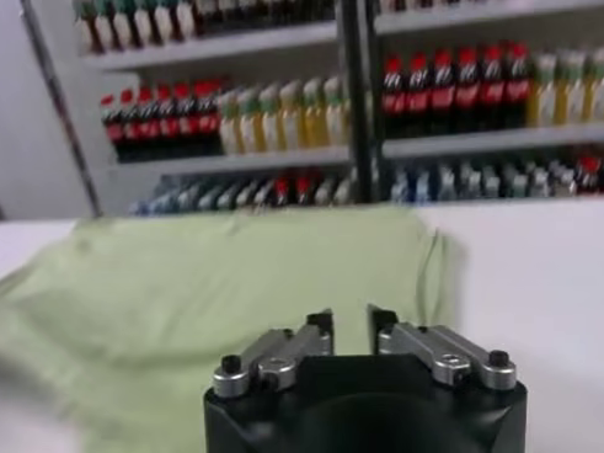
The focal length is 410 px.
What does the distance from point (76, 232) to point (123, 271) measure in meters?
0.205

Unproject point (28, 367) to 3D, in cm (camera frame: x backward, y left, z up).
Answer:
(-39.1, 24.6, -12.8)

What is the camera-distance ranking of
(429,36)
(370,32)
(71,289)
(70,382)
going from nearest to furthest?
1. (70,382)
2. (71,289)
3. (370,32)
4. (429,36)

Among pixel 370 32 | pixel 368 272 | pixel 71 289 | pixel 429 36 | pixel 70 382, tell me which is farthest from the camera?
pixel 429 36

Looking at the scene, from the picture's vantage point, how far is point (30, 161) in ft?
8.084

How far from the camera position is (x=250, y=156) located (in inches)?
55.25

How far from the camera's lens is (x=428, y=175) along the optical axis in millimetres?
1418

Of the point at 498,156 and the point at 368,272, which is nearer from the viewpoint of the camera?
the point at 368,272

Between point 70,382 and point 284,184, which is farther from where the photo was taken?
point 284,184

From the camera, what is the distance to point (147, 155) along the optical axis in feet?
5.049

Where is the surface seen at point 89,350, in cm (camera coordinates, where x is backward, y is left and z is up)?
(-40.1, 19.9, -11.6)

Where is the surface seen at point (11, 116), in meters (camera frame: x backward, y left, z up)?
(-2.366, 1.565, 0.596)

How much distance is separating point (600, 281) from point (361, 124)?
0.911m

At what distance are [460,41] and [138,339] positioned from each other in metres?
1.447

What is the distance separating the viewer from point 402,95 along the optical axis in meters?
1.240

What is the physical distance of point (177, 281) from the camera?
488 millimetres

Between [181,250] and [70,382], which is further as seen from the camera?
[181,250]

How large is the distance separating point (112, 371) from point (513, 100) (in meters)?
1.235

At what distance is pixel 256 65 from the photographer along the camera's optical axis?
5.283ft

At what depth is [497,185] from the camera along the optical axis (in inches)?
48.89

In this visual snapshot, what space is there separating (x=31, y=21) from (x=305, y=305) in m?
1.471

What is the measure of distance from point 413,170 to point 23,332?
4.280ft

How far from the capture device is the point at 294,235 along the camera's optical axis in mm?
540
